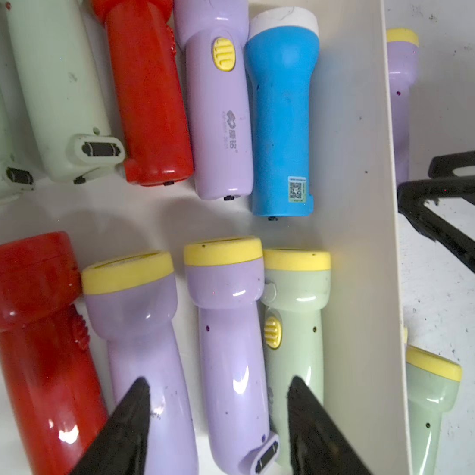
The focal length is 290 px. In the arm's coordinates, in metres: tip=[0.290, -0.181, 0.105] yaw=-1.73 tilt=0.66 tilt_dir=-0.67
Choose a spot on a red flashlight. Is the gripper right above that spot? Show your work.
Red flashlight: pixel (18, 279)
Where the gripper would land: (176, 340)
Error right in the picture: about -0.069 m
Error up in the picture: about 0.031 m
Picture right, in the arm's axes = (cos(yaw), sin(yaw)) = (cos(-1.73), sin(-1.73)) = (-0.159, -0.987)
Picture up, in the arm's axes = (-sin(yaw), cos(yaw)) = (0.987, -0.159)
Move = error right * picture right + error up * picture up = -0.069 * (-0.159, -0.987) + 0.031 * (0.987, -0.159) = (0.042, 0.063) m
New position = tip + move = (0.290, -0.181) + (0.042, 0.063) = (0.332, -0.118) m
Distance to move = sqrt(0.042^2 + 0.063^2) = 0.076 m
Lined up (within 0.02 m)? 0.076 >= 0.02, so no
